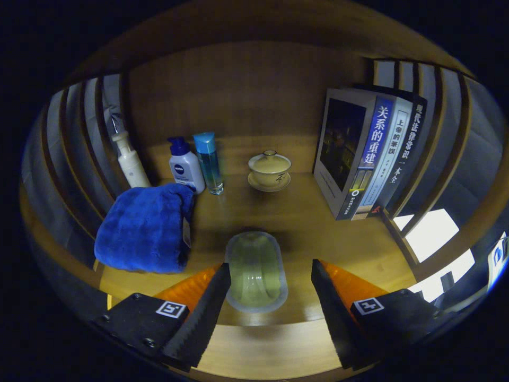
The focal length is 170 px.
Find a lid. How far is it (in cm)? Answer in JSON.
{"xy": [267, 163], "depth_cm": 30.9}
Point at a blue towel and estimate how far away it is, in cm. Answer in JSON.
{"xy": [140, 244], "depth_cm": 16.5}
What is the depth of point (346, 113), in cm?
20.1
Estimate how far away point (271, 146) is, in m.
0.357
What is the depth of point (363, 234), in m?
0.240
